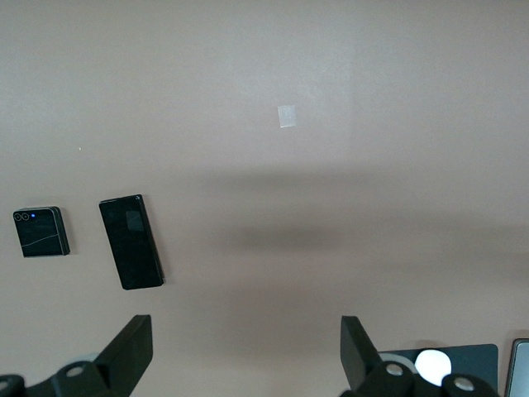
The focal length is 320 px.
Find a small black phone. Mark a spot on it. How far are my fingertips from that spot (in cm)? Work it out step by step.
Where the fingertips would meet: pixel (246, 323), depth ≈ 16.4 cm
Small black phone: pixel (40, 232), depth ≈ 52.6 cm
Forward = object depth − fingertip depth = 52.6 − 16.4 = 36.2 cm
Right of the fingertips ≈ -36.5 cm
Down from the fingertips ≈ -1.1 cm
Straight-line distance = √(forward² + right² + down²) = √(36.2² + (-36.5)² + (-1.1)²) = 51.4 cm
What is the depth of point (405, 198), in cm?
47.8
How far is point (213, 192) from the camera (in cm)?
49.9
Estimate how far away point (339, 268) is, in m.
0.512
